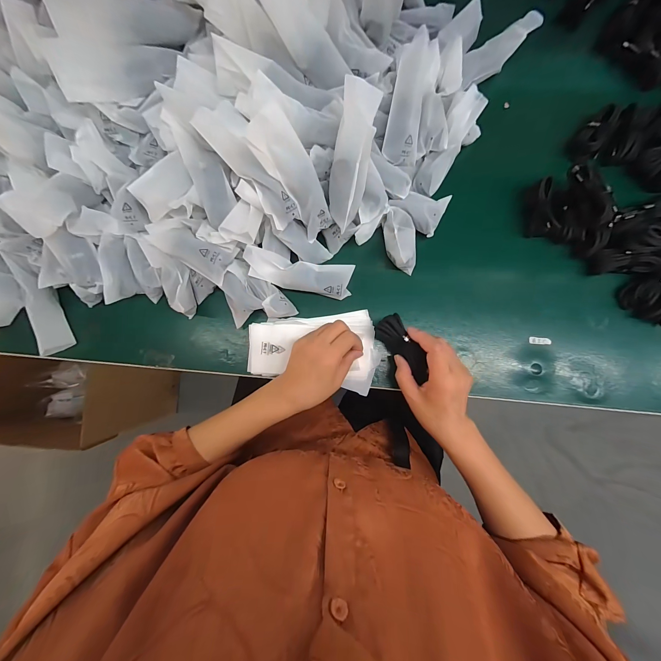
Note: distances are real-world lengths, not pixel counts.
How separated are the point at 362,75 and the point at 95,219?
39.7cm

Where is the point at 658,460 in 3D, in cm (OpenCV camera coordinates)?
(123.6, 49.2, 105.7)

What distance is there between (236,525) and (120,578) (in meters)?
0.079

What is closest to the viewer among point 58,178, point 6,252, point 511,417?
point 58,178

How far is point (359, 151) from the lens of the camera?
31.3cm

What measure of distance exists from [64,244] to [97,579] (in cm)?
38.9

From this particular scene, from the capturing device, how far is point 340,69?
346 millimetres

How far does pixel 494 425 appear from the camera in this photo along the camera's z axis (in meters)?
1.117

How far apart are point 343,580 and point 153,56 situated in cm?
55.9

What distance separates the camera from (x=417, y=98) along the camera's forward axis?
36.8 cm

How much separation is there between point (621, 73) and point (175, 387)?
56.02 inches

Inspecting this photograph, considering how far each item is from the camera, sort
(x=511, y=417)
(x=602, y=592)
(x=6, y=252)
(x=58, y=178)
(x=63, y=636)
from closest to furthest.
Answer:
(x=63, y=636) → (x=602, y=592) → (x=58, y=178) → (x=6, y=252) → (x=511, y=417)

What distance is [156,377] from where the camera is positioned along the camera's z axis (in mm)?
1038

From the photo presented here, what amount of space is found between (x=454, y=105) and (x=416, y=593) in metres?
0.533

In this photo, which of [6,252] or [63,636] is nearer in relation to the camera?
[63,636]

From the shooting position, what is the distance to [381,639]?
165 mm

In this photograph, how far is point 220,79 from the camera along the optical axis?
12.58 inches

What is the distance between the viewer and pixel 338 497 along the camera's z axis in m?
0.237

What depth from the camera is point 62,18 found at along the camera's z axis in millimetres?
305

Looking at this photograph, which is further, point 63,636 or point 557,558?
point 557,558

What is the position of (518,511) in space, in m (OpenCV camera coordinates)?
(0.221, 0.212, 0.329)

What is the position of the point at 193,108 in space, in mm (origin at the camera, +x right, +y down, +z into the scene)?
(-156, -252, 318)

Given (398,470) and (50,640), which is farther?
(398,470)
